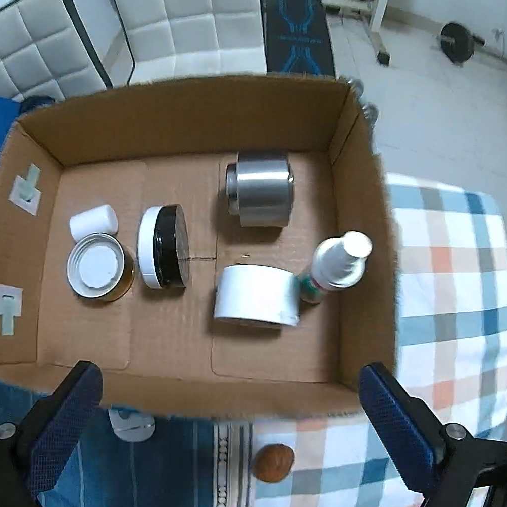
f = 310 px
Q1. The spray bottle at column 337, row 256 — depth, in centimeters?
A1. 17.0

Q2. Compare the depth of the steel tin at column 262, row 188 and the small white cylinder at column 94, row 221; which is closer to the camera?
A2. steel tin

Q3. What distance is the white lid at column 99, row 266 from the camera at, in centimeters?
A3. 28.3

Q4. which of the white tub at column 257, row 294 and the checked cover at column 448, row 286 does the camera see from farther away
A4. checked cover

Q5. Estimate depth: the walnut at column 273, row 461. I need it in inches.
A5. 9.7

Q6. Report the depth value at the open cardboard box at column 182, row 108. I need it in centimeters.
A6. 25.7

